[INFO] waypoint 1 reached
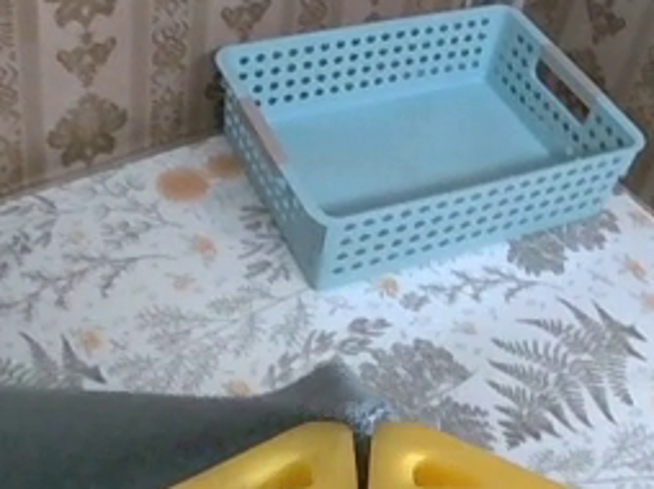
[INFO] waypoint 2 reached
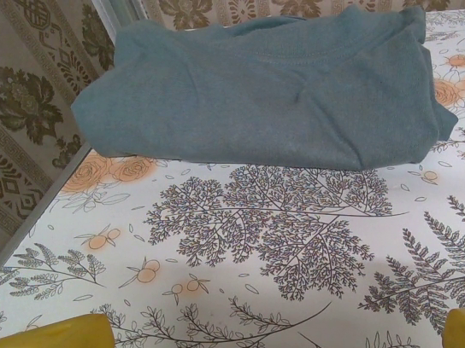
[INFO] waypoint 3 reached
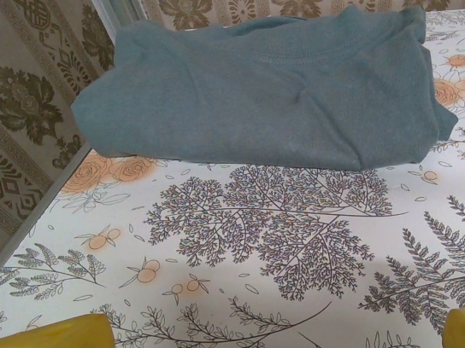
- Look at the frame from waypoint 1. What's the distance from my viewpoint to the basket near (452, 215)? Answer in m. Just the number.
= 0.743
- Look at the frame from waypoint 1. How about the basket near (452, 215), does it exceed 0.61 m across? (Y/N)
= N
